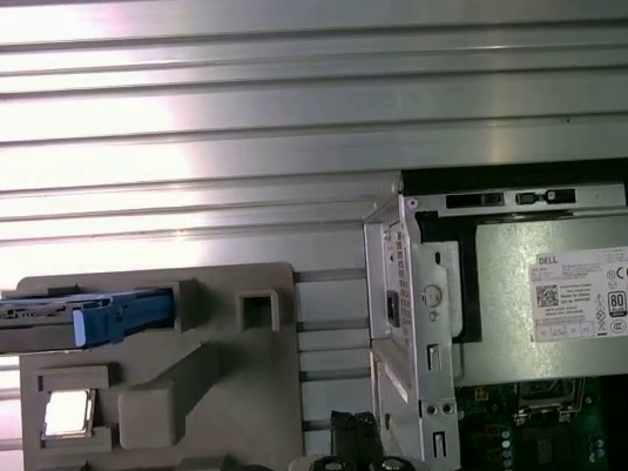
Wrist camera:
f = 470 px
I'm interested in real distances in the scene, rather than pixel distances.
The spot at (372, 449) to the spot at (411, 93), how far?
0.316 m.

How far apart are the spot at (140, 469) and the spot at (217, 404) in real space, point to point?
0.077 m.

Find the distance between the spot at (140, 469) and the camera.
0.355 m.

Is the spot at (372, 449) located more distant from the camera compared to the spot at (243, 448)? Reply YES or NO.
NO.

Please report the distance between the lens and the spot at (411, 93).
0.383 m.

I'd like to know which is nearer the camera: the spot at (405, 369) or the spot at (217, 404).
The spot at (405, 369).

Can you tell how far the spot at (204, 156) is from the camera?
0.380 m.

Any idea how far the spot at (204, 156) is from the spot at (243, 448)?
0.233 m.

